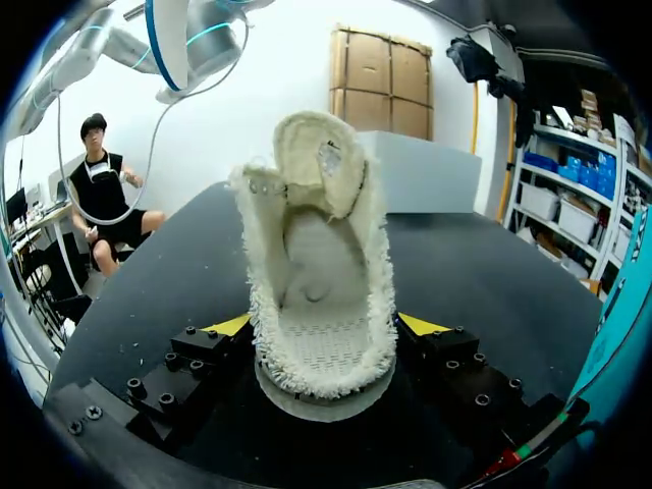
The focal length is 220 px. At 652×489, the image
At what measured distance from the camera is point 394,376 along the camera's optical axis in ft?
0.335

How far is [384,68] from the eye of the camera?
1132 mm

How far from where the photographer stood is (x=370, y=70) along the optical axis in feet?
3.703

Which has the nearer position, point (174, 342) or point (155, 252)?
point (174, 342)

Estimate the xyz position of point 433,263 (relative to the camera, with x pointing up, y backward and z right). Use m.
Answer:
(-0.024, -0.223, 0.120)

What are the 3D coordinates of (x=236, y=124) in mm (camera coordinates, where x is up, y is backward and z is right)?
(805, -1234, -620)

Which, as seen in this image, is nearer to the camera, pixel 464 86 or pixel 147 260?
pixel 147 260

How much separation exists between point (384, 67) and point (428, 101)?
1.427 feet

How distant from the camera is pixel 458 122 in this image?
1.479 meters

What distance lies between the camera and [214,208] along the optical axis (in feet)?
1.213

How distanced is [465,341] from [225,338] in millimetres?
97

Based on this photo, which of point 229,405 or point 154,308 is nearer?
point 229,405

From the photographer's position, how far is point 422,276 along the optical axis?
0.199 meters

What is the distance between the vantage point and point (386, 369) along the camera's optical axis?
0.075 m

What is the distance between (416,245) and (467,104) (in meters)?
2.121

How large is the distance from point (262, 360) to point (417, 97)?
178.9 centimetres

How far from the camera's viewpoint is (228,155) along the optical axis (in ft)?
4.322
